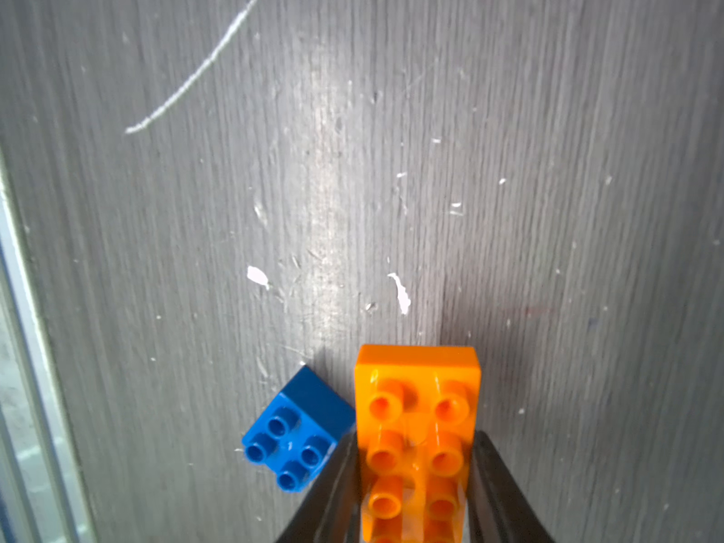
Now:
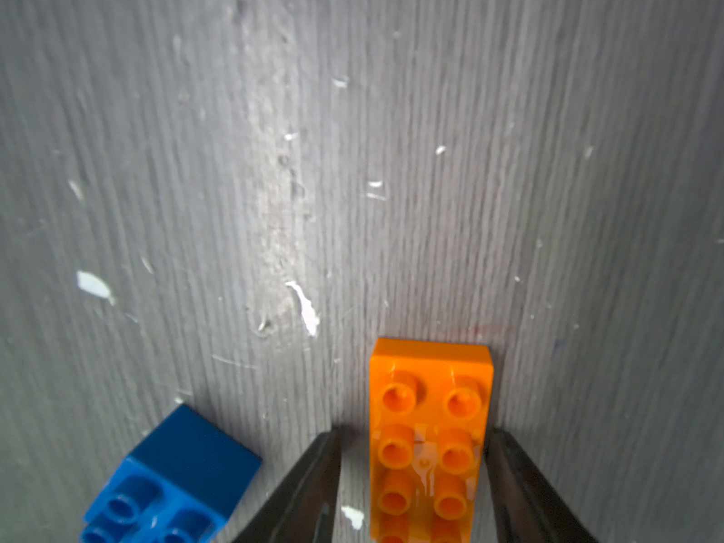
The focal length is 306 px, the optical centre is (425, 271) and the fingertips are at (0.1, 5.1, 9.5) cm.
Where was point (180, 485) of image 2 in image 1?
[311, 417]
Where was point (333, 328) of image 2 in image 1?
[419, 308]
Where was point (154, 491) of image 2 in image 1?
[295, 419]
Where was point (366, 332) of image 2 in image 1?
[444, 311]
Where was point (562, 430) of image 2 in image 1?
[597, 395]
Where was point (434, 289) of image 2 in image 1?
[496, 278]
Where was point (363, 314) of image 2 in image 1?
[442, 297]
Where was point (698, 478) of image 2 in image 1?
[719, 444]
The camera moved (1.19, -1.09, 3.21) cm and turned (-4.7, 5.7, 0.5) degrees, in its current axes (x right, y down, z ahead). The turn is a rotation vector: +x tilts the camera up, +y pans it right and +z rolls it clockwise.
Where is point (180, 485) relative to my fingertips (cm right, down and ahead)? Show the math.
In image 1: (311, 417)
Lens distortion: small
Without the rotation = (311, 417) rotated by (4.7, -5.7, -0.5) degrees = (281, 394)
Shift in x = 281 - 180 = 101 px
Pixels from centre = 281 - 425 = -144 px
Depth = (focal length · move right - pixels from centre · move ahead) / shift = (306 · 1.19 - (-144) · 3.21) / 101 = (364.14 - (-462.24)) / 101 = 826.38 / 101 = 8.2 cm
Right of the camera ≈ -6.6 cm
Down from the camera ≈ 5.4 cm
Offset = (right, down, depth) - fingertips = (-6.6, 5.4, 8.2) - (0.1, 5.1, 9.5) = (-6.7, 0.3, -1.3) cm
Between the fingers? no
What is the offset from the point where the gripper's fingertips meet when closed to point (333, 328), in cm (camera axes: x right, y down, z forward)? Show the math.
In image 1: (419, 308)
Lens distortion: small
Without the rotation = (419, 308) rotated by (4.7, -5.7, -0.5) degrees = (389, 283)
Shift in x = 389 - 333 = 56 px
Pixels from centre = 389 - 425 = -36 px
Depth = (focal length · move right - pixels from centre · move ahead) / shift = (306 · 1.19 - (-36) · 3.21) / 56 = (364.14 - (-115.56)) / 56 = 479.7 / 56 = 8.6 cm
Right of the camera = (x - centre x) · depth / focal length = (333 - 425) · 8.6 / 306 = -2.6 cm
Down from the camera = (y - centre y) · depth / focal length = (328 - 271) · 8.6 / 306 = 1.6 cm
Offset = (right, down, depth) - fingertips = (-2.6, 1.6, 8.6) - (0.1, 5.1, 9.5) = (-2.7, -3.5, -0.9) cm
Between the fingers? no
